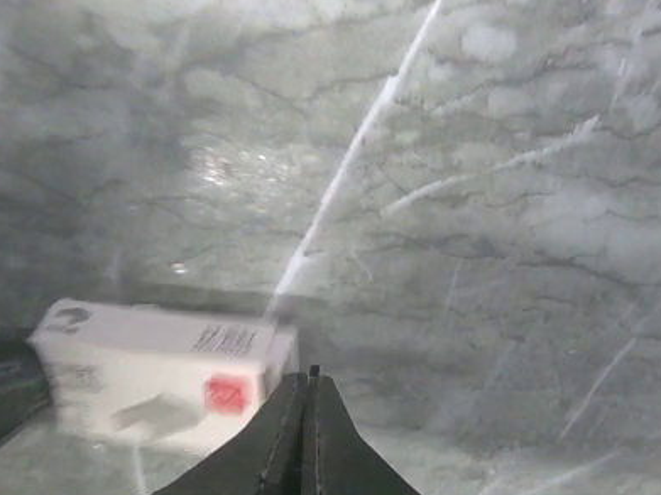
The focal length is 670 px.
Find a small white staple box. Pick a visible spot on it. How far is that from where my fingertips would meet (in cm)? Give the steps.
Where the fingertips would meet: pixel (308, 390), depth: about 14.9 cm
Small white staple box: pixel (141, 374), depth: about 14.5 cm
Ahead = object depth - fingertip depth = 14.5 - 14.9 = -0.4 cm
Right of the fingertips: about -3.6 cm
Down from the fingertips: about -0.4 cm
Straight-line distance = sqrt(ahead^2 + right^2 + down^2) = sqrt((-0.4)^2 + (-3.6)^2 + (-0.4)^2) = 3.6 cm
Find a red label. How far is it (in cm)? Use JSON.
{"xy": [227, 391], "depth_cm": 14.3}
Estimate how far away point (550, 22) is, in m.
0.124
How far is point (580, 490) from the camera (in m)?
0.168
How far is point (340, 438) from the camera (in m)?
0.103
